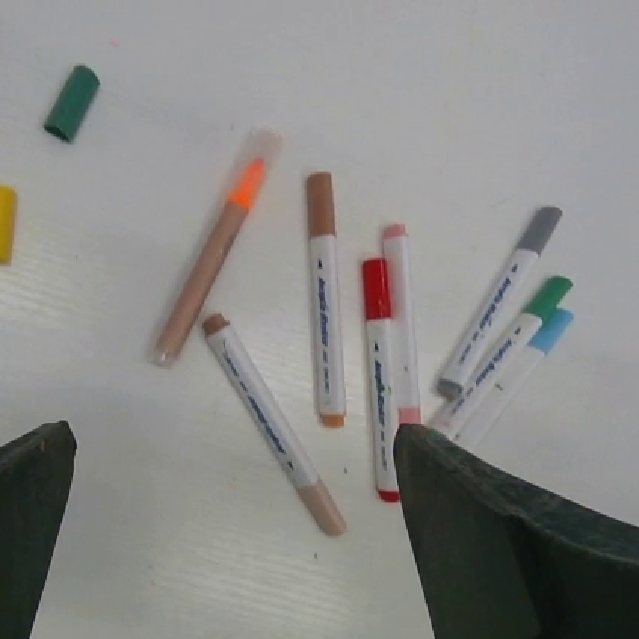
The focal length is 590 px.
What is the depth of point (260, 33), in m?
0.28
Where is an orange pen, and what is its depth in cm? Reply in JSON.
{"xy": [263, 144], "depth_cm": 27.9}
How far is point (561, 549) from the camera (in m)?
0.07
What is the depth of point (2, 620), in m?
0.11
